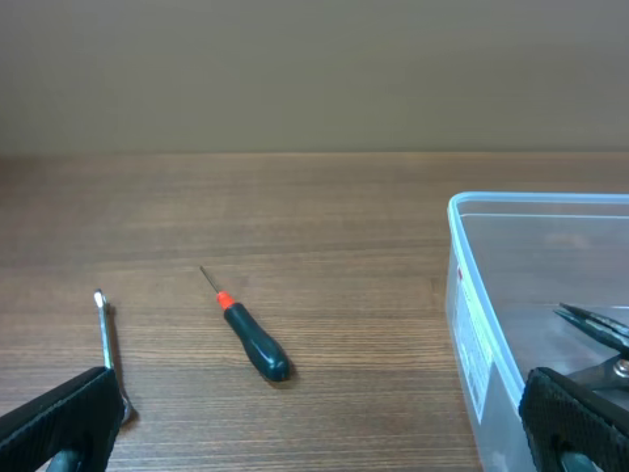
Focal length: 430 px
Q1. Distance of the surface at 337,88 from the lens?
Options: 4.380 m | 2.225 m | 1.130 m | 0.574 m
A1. 0.574 m

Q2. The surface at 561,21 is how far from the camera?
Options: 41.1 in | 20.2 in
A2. 20.2 in

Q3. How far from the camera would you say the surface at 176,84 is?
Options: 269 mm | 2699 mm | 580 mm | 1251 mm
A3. 580 mm

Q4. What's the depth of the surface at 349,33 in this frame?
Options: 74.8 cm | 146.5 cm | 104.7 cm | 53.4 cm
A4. 53.4 cm

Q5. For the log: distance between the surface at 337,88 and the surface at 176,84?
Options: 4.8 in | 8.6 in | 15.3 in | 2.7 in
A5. 8.6 in

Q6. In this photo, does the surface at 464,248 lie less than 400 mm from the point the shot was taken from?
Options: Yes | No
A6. Yes

